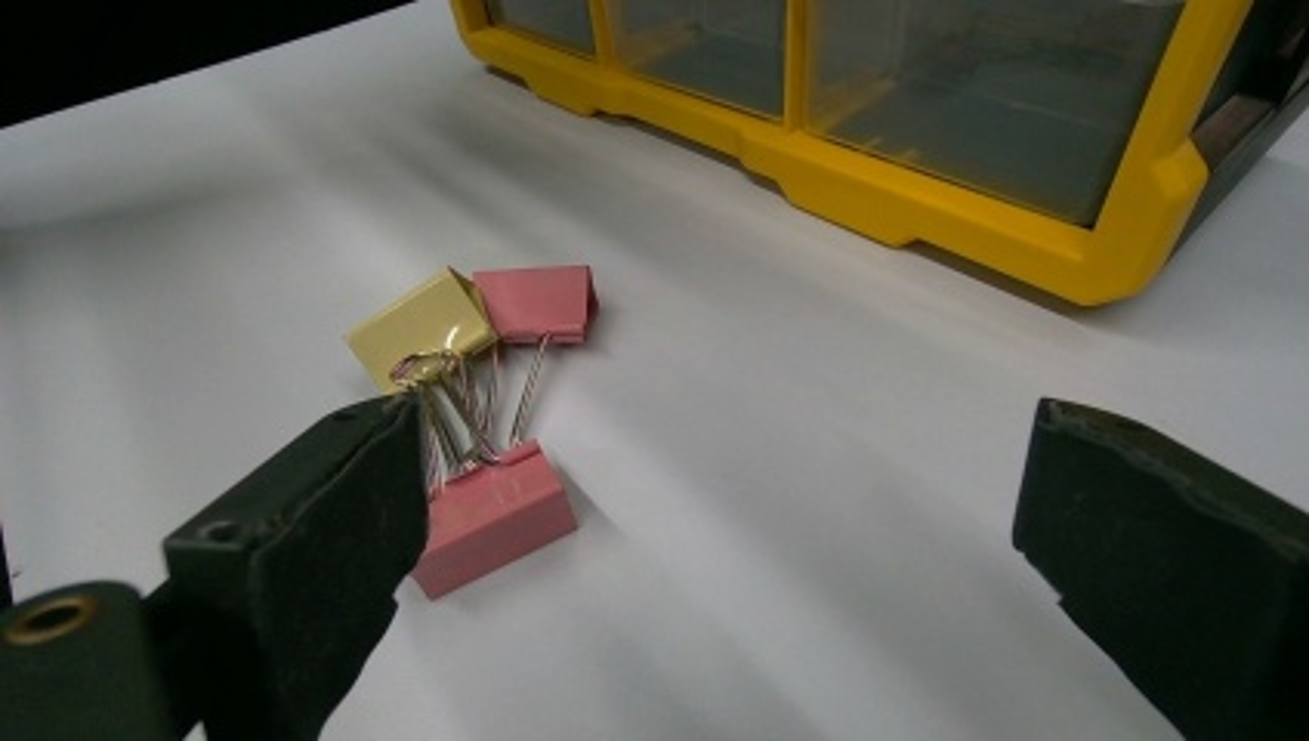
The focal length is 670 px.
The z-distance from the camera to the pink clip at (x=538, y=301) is 22cm.
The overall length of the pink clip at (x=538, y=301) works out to 4cm.
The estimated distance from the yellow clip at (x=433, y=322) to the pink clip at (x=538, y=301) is 3cm.
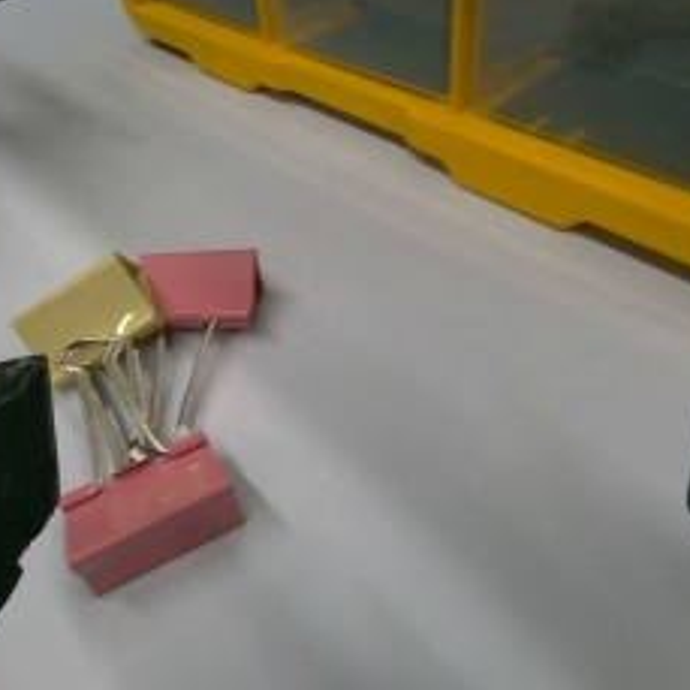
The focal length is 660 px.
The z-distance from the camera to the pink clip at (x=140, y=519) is 16cm.
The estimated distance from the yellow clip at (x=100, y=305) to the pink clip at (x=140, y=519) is 8cm.
